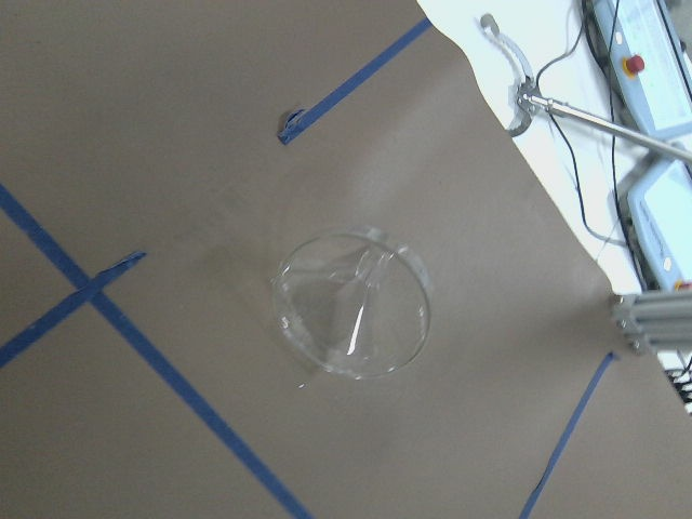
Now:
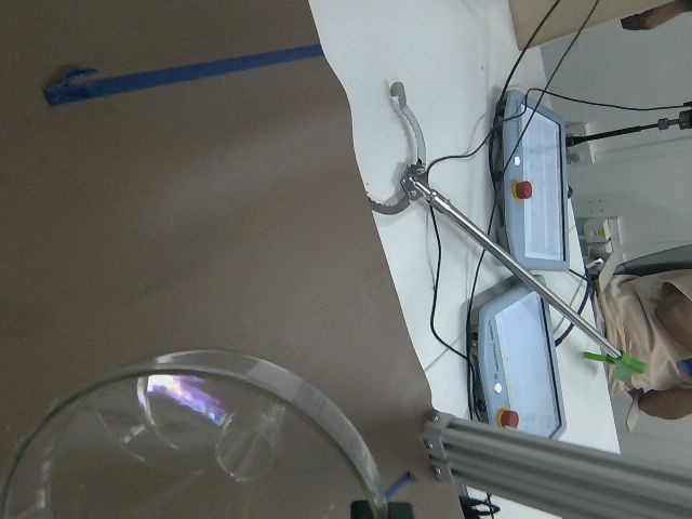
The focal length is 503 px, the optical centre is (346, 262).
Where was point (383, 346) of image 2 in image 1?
[557, 249]
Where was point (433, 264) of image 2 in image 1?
[569, 167]
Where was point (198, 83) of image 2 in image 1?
[358, 89]
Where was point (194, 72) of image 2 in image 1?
[352, 82]
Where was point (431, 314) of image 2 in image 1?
[582, 213]
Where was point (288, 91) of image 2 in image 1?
[418, 66]
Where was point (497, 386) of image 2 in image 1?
[666, 263]
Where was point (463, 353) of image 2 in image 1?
[623, 241]
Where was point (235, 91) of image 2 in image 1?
[383, 83]
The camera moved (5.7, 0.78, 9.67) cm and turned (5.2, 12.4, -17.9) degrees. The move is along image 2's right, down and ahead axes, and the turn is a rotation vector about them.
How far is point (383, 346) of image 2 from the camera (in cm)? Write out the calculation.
Same point in image 1: (557, 249)
Lens distortion: small
Corrected for the turn = (557, 249) rotated by (-5.2, -12.4, 17.9) degrees = (428, 339)
Shift in x = 428 - 383 = 45 px
Pixels from centre = 428 - 346 = 82 px
Depth = (focal length * move right - pixels from centre * move ahead) / shift = (503 * 5.7 - 82 * 9.67) / 45 = (2867.1 - 792.94) / 45 = 2074.16 / 45 = 46.1 cm
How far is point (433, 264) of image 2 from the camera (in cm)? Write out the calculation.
Same point in image 1: (569, 167)
Lens distortion: small
Corrected for the turn = (569, 167) rotated by (-5.2, -12.4, 17.9) degrees = (459, 269)
Shift in x = 459 - 433 = 26 px
Pixels from centre = 459 - 346 = 113 px
Depth = (focal length * move right - pixels from centre * move ahead) / shift = (503 * 5.7 - 113 * 9.67) / 26 = (2867.1 - 1092.71) / 26 = 1774.39 / 26 = 68.2 cm
